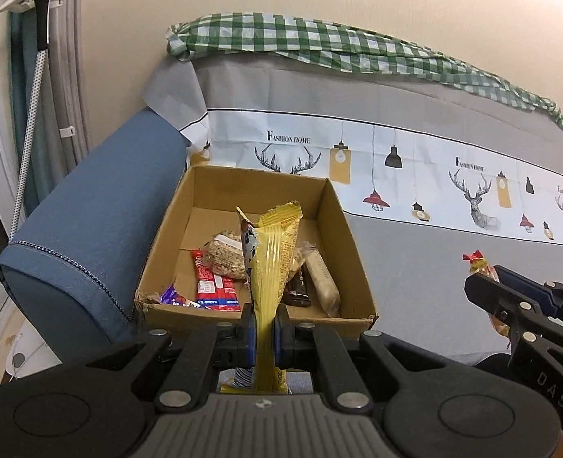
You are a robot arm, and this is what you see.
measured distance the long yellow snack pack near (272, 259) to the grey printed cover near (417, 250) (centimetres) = 60.9
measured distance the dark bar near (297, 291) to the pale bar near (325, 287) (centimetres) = 4.4
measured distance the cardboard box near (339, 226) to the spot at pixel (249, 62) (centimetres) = 53.0
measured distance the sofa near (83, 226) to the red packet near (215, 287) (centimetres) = 21.4
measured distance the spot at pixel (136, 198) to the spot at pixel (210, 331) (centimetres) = 41.6
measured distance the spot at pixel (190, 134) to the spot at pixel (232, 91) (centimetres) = 17.5
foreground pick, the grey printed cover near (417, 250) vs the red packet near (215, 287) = red packet
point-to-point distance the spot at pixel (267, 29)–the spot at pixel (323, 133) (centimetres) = 33.9
